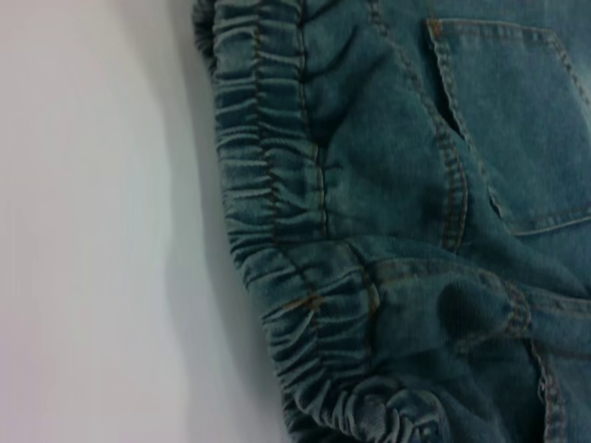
### Is the gathered waistband at (x=277, y=231) out past 9 cm from the camera? (yes/no)
Yes.

### how far is it point (x=255, y=113) to point (x=180, y=288)
6.7 cm.

### Work out how far point (x=334, y=107) is from the gathered waistband at (x=277, y=231).
5.4 cm.

### Of point (x=504, y=41) and point (x=289, y=377), which lies nearer to the camera?
Point (x=289, y=377).

